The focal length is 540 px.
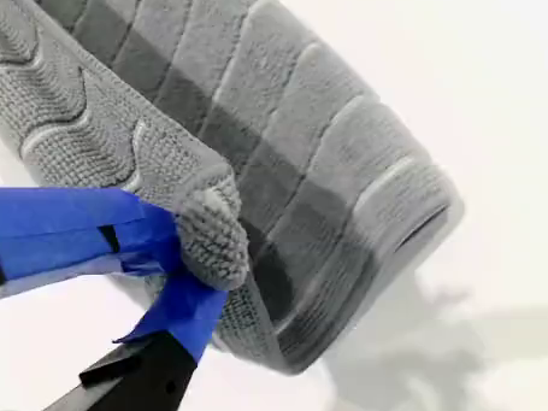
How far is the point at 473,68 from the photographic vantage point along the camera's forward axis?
175mm

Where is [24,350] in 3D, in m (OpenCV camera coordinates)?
(-0.138, 0.080, 0.300)

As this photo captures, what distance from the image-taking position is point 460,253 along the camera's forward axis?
0.619 feet

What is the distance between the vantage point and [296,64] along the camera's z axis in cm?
19.3

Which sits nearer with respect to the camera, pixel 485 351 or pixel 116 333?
pixel 485 351

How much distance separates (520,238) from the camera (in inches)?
7.04

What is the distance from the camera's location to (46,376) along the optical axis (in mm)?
293

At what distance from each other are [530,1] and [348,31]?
0.058m

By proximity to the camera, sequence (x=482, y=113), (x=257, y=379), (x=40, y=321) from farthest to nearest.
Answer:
(x=40, y=321) → (x=257, y=379) → (x=482, y=113)

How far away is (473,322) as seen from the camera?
191 millimetres

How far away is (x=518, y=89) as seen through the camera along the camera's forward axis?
17.0 centimetres

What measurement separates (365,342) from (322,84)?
98mm

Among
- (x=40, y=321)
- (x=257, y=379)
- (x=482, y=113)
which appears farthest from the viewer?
(x=40, y=321)

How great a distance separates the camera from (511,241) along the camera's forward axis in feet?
0.591

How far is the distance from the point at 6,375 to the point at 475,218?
0.888 ft

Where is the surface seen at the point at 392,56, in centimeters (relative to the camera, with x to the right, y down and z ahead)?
(4.0, -5.1, 18.7)

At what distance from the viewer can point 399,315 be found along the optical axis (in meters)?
0.202

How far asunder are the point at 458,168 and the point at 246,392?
4.97 inches

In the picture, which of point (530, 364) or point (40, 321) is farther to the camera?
point (40, 321)

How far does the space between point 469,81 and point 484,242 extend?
0.176 feet

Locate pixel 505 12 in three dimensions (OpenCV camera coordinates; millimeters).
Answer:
(71, -59, 168)

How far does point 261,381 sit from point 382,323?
0.192 feet

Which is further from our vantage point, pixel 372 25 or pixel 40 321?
pixel 40 321
